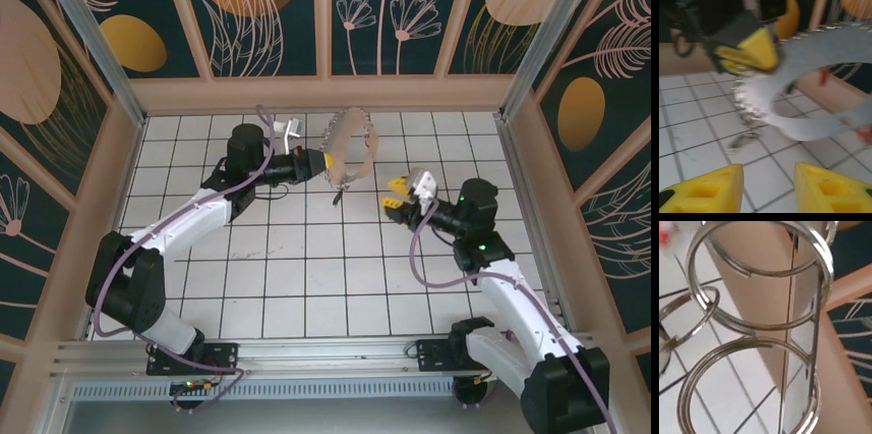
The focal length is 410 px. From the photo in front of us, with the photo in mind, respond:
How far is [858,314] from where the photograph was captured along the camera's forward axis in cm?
69.0

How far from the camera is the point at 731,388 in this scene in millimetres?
569

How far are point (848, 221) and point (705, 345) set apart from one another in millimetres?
311

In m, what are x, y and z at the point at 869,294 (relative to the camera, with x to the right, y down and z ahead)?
(0.175, -0.056, 0.675)

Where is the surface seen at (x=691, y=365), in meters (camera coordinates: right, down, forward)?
(-0.093, 0.048, 0.513)

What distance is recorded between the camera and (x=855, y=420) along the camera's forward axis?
0.735 m

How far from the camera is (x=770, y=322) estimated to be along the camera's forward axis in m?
0.734

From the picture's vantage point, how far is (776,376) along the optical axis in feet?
2.275

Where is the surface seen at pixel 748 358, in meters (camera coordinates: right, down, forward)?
(-0.026, 0.049, 0.640)

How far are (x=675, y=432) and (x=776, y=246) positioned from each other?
1.258 ft

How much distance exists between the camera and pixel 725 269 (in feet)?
2.251

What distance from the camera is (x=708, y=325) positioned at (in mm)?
583

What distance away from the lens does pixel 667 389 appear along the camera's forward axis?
46.1 cm

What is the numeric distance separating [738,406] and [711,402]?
2.32 inches

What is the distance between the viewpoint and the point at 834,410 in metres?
0.745

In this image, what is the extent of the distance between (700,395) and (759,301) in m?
0.270
